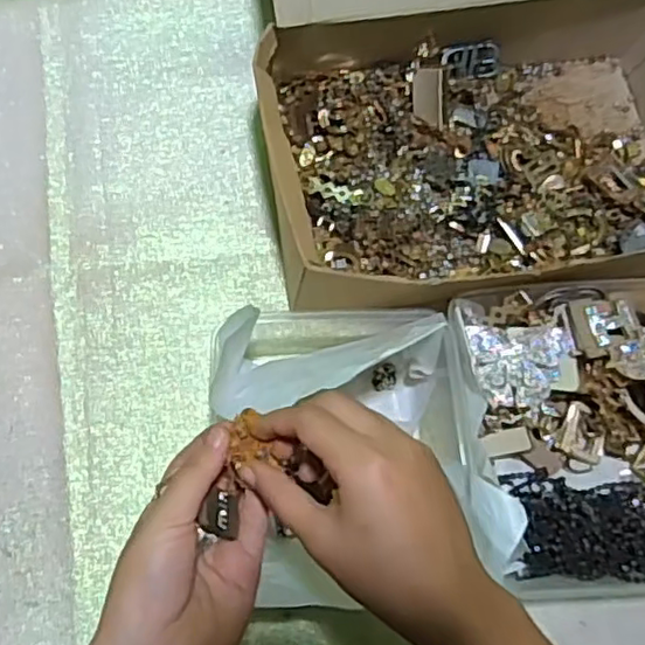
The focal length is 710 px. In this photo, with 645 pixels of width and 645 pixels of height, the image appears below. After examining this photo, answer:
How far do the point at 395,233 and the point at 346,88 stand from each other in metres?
0.135

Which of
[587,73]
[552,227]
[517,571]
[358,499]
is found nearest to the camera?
[358,499]

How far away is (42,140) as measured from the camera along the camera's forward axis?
1.832 feet

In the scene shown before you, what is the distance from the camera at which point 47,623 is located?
0.462 m

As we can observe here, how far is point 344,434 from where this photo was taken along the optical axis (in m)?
0.319

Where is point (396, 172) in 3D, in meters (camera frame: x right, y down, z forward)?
(0.055, -0.118, 0.552)

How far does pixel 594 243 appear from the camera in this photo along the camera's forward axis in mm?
561

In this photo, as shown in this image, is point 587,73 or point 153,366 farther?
point 587,73

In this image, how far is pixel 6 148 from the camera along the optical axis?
1.809 feet

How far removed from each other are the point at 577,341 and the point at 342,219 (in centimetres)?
18.7

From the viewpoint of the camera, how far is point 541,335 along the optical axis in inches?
19.32

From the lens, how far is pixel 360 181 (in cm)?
54.8

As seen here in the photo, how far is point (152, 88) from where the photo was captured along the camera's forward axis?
0.587 metres

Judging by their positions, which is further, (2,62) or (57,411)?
(2,62)

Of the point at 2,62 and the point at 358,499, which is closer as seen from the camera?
the point at 358,499

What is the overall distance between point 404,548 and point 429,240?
11.13 inches

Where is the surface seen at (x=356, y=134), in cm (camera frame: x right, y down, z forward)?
(2.5, -15.1, 56.4)

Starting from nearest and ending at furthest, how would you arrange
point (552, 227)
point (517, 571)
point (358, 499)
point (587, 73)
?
point (358, 499) → point (517, 571) → point (552, 227) → point (587, 73)

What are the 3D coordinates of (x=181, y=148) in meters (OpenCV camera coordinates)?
(-0.119, -0.145, 0.574)

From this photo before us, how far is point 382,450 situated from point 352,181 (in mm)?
287

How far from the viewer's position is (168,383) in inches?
20.45

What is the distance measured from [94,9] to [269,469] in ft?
1.519

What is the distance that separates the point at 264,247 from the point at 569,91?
0.300 meters
